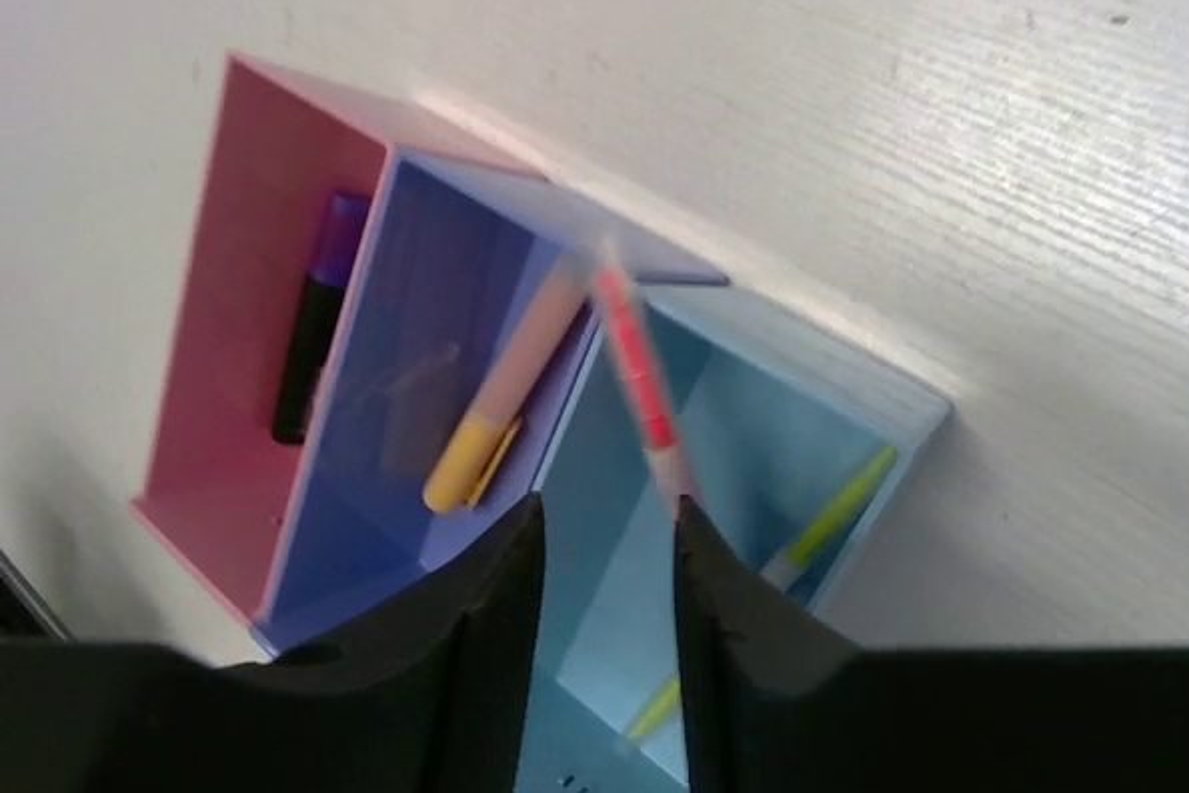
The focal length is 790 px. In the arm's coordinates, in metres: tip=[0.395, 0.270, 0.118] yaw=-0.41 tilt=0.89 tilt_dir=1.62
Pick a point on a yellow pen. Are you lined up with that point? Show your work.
Yellow pen: pixel (831, 505)
Spot straight below the gripper: (779, 449)
Offset right in the picture ≈ 0.016 m
Offset up in the picture ≈ -0.015 m
Picture right, in the arm's axes = (cos(yaw), sin(yaw)) = (cos(-0.41), sin(-0.41)) = (0.917, -0.399)
Picture up, in the arm's axes = (-sin(yaw), cos(yaw)) = (0.399, 0.917)
Move = offset right × picture right + offset up × picture up = 0.016 × (0.917, -0.399) + (-0.015) × (0.399, 0.917) = (0.009, -0.020) m
Target = tip + move = (0.395, 0.270) + (0.009, -0.020) = (0.404, 0.250) m
Length of the move = √(0.009² + (-0.020)²) = 0.022 m
Lined up (within 0.02 m)? 0.022 ≥ 0.02, so no
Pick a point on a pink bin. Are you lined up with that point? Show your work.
Pink bin: pixel (221, 395)
Spot straight below the gripper: (779, 449)
Offset right in the picture ≈ -0.197 m
Offset up in the picture ≈ 0.010 m
Picture right, in the arm's axes = (cos(yaw), sin(yaw)) = (cos(-0.41), sin(-0.41)) = (0.917, -0.399)
Picture up, in the arm's axes = (-sin(yaw), cos(yaw)) = (0.399, 0.917)
Move = offset right × picture right + offset up × picture up = -0.197 × (0.917, -0.399) + 0.010 × (0.399, 0.917) = (-0.177, 0.088) m
Target = tip + move = (0.395, 0.270) + (-0.177, 0.088) = (0.218, 0.358) m
Length of the move = √((-0.177)² + 0.088²) = 0.198 m
Lined up (within 0.02 m)? 0.198 ≥ 0.02, so no
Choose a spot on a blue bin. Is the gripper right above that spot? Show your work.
Blue bin: pixel (401, 335)
Spot straight below the gripper: (779, 449)
Offset right in the picture ≈ -0.103 m
Offset up in the picture ≈ 0.033 m
Picture right, in the arm's axes = (cos(yaw), sin(yaw)) = (cos(-0.41), sin(-0.41)) = (0.917, -0.399)
Picture up, in the arm's axes = (-sin(yaw), cos(yaw)) = (0.399, 0.917)
Move = offset right × picture right + offset up × picture up = -0.103 × (0.917, -0.399) + 0.033 × (0.399, 0.917) = (-0.081, 0.071) m
Target = tip + move = (0.395, 0.270) + (-0.081, 0.071) = (0.314, 0.341) m
Length of the move = √((-0.081)² + 0.071²) = 0.108 m
Lined up (within 0.02 m)? 0.108 ≥ 0.02, so no
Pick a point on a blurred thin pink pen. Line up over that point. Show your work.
Blurred thin pink pen: pixel (637, 365)
Spot straight below the gripper: (779, 449)
Offset right in the picture ≈ -0.005 m
Offset up in the picture ≈ 0.027 m
Picture right, in the arm's axes = (cos(yaw), sin(yaw)) = (cos(-0.41), sin(-0.41)) = (0.917, -0.399)
Picture up, in the arm's axes = (-sin(yaw), cos(yaw)) = (0.399, 0.917)
Move = offset right × picture right + offset up × picture up = -0.005 × (0.917, -0.399) + 0.027 × (0.399, 0.917) = (0.006, 0.027) m
Target = tip + move = (0.395, 0.270) + (0.006, 0.027) = (0.401, 0.297) m
Length of the move = √(0.006² + 0.027²) = 0.028 m
Lined up before the move (within 0.02 m)? 0.028 ≥ 0.02, so no
